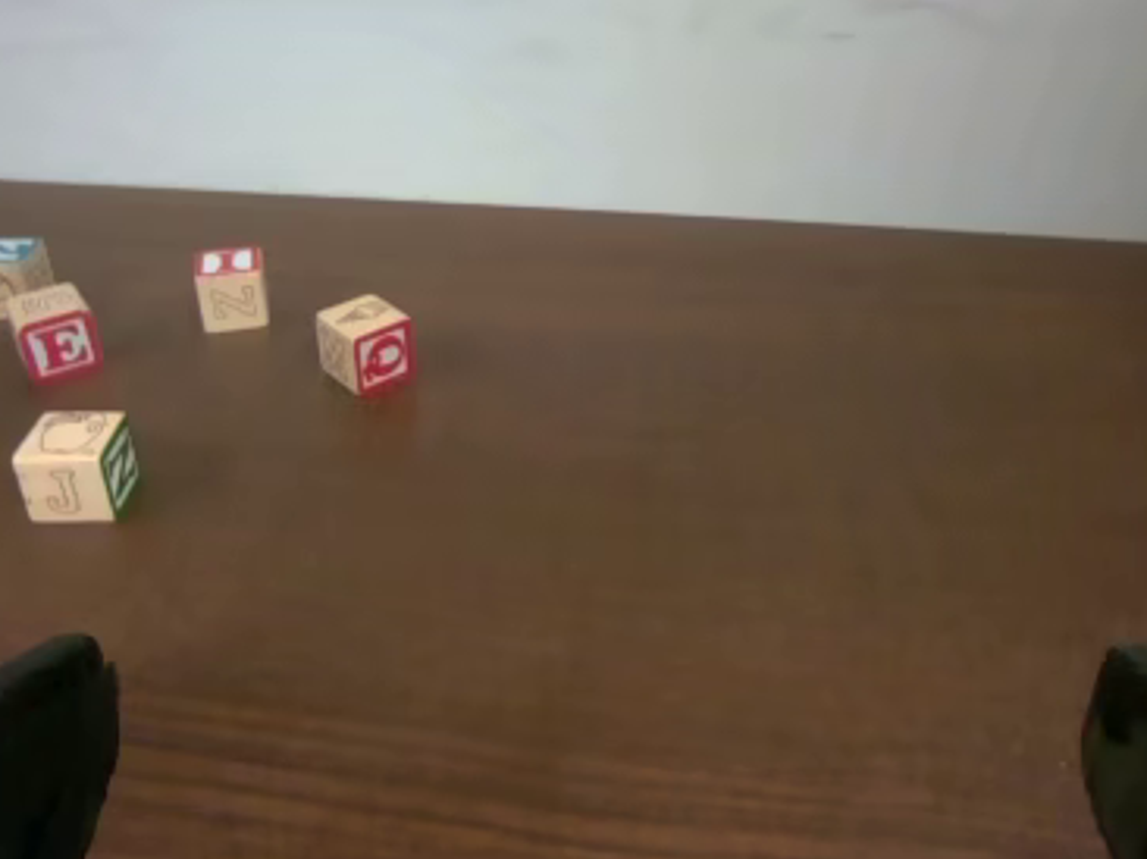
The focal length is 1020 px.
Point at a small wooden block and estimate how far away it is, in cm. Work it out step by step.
Location: (73, 462)
Opposite edges: (76, 412), (76, 521)
Apparent span = 521 - 412 = 109 px
True span ≈ 4.0 cm
Depth = focal length × true span / apparent span = 1020 × 4.0 / 109 = 37.4 cm
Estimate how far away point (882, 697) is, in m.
0.31
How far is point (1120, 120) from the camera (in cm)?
57.4
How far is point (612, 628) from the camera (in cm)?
33.0
